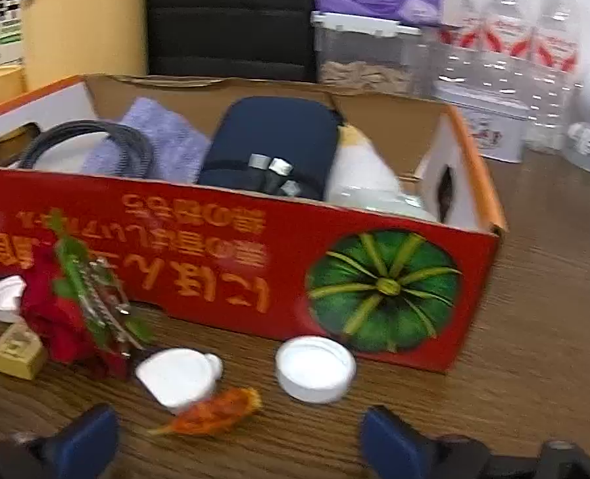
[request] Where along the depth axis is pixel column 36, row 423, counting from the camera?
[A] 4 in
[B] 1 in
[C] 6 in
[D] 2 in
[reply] C
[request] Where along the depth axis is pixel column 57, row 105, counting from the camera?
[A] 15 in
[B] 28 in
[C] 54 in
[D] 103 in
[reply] A
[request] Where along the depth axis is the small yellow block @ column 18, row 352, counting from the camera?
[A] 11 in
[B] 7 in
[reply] B
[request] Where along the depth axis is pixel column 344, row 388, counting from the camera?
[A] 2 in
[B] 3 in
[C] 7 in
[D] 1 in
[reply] C
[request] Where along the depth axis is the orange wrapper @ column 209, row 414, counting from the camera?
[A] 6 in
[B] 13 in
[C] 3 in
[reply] A
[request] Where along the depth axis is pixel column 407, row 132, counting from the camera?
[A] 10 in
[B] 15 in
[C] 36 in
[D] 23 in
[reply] B
